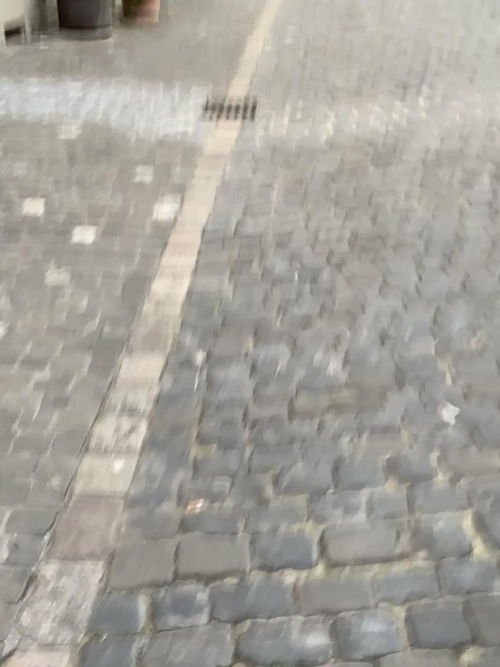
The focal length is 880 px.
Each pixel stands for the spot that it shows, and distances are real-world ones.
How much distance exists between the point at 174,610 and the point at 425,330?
138cm

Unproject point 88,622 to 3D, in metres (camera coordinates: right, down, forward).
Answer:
(-0.35, 0.62, 1.89)

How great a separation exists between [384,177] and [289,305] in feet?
4.71

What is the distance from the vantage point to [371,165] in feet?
14.7

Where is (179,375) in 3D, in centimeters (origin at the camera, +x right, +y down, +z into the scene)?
(-22, 13, 276)

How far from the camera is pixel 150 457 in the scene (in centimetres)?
240

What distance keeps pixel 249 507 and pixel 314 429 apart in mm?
363

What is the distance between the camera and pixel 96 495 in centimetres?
226

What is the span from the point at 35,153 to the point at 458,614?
145 inches

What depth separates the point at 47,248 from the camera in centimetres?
364

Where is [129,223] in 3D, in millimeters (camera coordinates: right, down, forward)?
(-537, -491, 3912)

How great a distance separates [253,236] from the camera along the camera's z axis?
3720mm

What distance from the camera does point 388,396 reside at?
2565 millimetres

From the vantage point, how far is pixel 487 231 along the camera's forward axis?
3605 millimetres

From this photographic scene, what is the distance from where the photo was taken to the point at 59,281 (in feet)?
11.0

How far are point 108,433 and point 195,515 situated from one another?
17.7 inches

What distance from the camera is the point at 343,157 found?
4.61m
